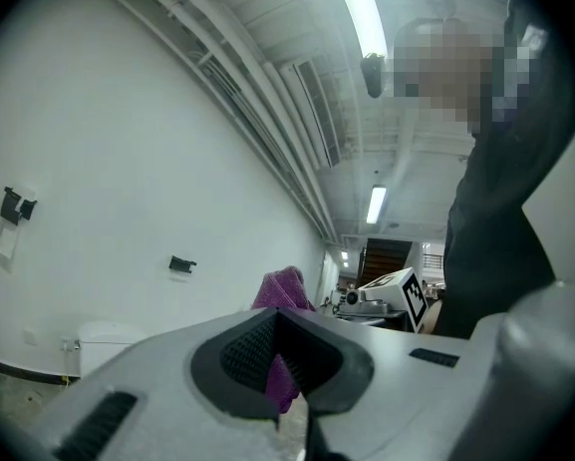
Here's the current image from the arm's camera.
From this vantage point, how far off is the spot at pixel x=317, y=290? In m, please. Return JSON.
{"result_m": 4.43}
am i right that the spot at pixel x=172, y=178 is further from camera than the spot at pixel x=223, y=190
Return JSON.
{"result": false}
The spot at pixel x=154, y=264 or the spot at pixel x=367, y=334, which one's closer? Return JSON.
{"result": "spot at pixel x=367, y=334"}
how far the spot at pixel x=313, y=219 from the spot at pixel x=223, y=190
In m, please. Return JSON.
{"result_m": 2.15}
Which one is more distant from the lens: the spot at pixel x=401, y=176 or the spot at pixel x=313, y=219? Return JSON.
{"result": "spot at pixel x=313, y=219"}
